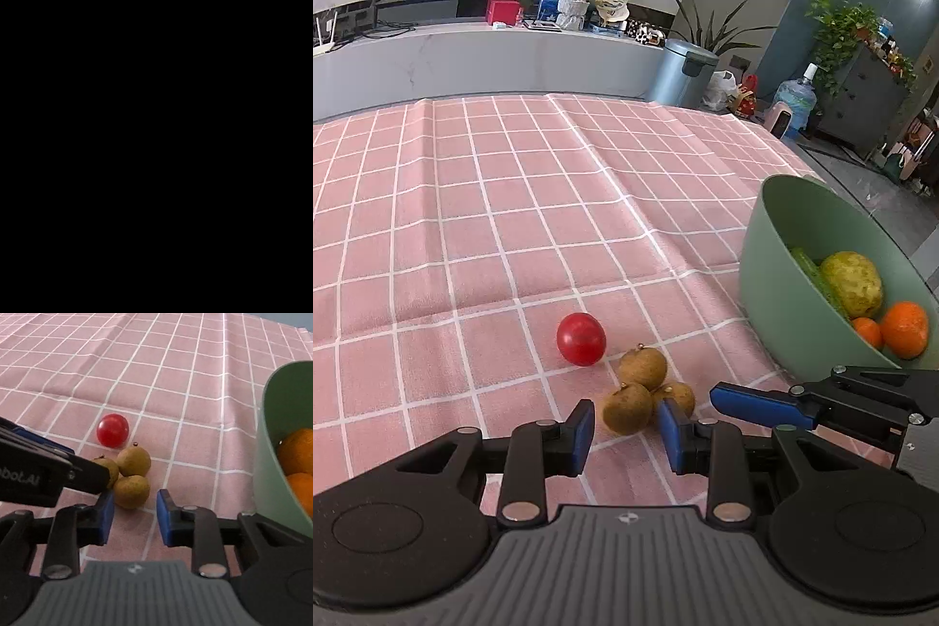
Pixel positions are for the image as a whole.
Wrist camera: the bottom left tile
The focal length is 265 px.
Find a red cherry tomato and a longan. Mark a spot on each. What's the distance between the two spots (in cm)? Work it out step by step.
Red cherry tomato: pixel (113, 430), depth ≈ 21.7 cm
Longan: pixel (131, 491), depth ≈ 17.5 cm
Offset in the image plane ≈ 4.4 cm
Depth offset = 21.7 - 17.5 = 4.2 cm
Distance = sqrt(offset in the image plane^2 + depth offset^2) = sqrt(4.4^2 + 4.2^2) = 6.1 cm
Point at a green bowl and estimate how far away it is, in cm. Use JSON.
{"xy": [267, 441], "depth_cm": 12.0}
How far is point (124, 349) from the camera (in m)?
0.348
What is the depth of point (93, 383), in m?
0.290
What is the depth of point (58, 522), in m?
0.083
